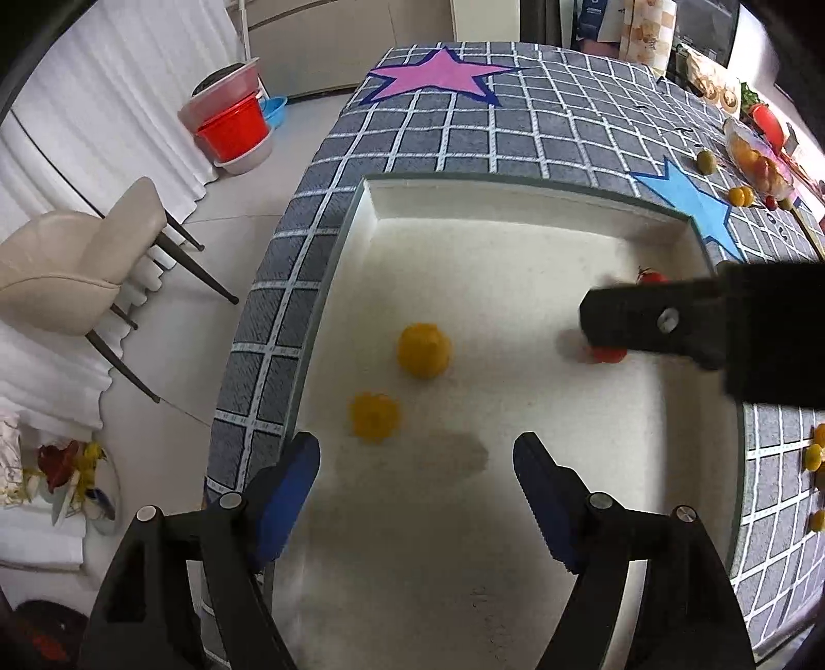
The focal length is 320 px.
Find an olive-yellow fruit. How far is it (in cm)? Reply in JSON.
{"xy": [425, 347], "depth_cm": 13.4}
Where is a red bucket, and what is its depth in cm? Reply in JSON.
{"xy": [238, 129], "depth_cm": 96.6}
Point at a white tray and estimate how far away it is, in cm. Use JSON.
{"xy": [416, 559], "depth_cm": 11.8}
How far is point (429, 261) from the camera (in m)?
0.173
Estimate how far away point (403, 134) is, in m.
0.227
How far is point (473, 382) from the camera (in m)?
0.144
